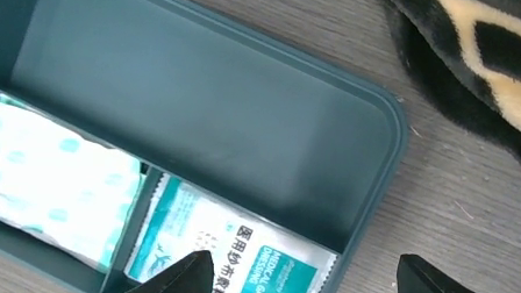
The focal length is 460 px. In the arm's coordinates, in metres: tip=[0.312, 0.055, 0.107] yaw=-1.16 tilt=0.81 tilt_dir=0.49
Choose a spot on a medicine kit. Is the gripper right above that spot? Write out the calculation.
Medicine kit: pixel (198, 134)
Where the gripper would land: (321, 230)
Error right in the picture ~ -0.066 m
Error up in the picture ~ 0.052 m
Picture right, in the arm's axes = (cos(yaw), sin(yaw)) = (cos(-1.16), sin(-1.16)) = (0.399, -0.917)
Picture up, in the arm's axes = (-sin(yaw), cos(yaw)) = (0.917, 0.399)
Move = error right * picture right + error up * picture up = -0.066 * (0.399, -0.917) + 0.052 * (0.917, 0.399) = (0.021, 0.081) m
Target = tip + move = (0.312, 0.055) + (0.021, 0.081) = (0.333, 0.136) m
Length of the move = sqrt(0.021**2 + 0.081**2) = 0.084 m
Lined up (within 0.02 m)? 0.084 >= 0.02, so no
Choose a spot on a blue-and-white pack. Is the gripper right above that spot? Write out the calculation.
Blue-and-white pack: pixel (271, 270)
Where the gripper would land: (321, 230)
Error right in the picture ~ -0.026 m
Error up in the picture ~ -0.020 m
Picture right, in the arm's axes = (cos(yaw), sin(yaw)) = (cos(-1.16), sin(-1.16)) = (0.399, -0.917)
Picture up, in the arm's axes = (-sin(yaw), cos(yaw)) = (0.917, 0.399)
Move = error right * picture right + error up * picture up = -0.026 * (0.399, -0.917) + (-0.020) * (0.917, 0.399) = (-0.029, 0.016) m
Target = tip + move = (0.312, 0.055) + (-0.029, 0.016) = (0.283, 0.071) m
Length of the move = sqrt((-0.029)**2 + 0.016**2) = 0.033 m
Lined up (within 0.02 m)? 0.033 >= 0.02, so no
